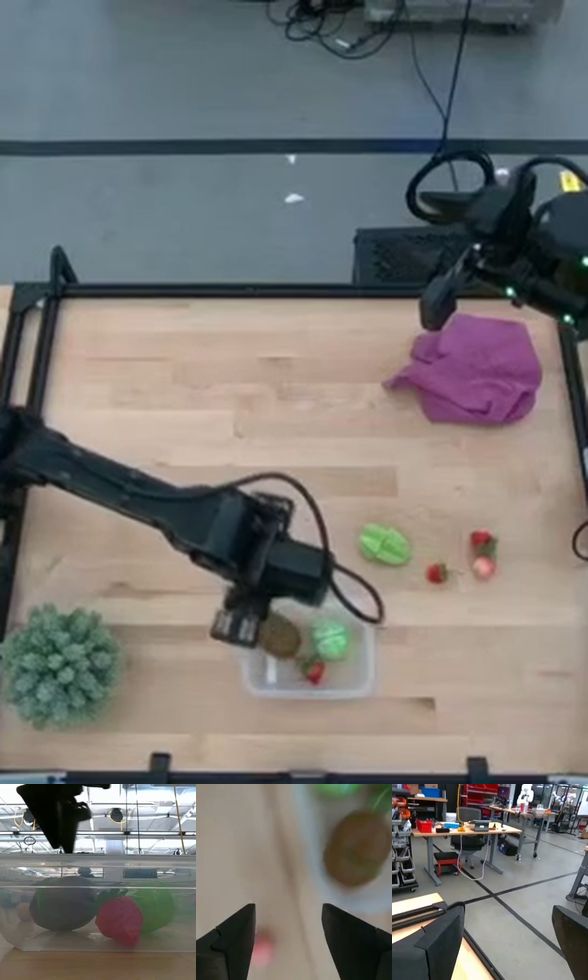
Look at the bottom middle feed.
Input: Quick check: width of the kiwi near (358,854)?
Output: 4.6 cm
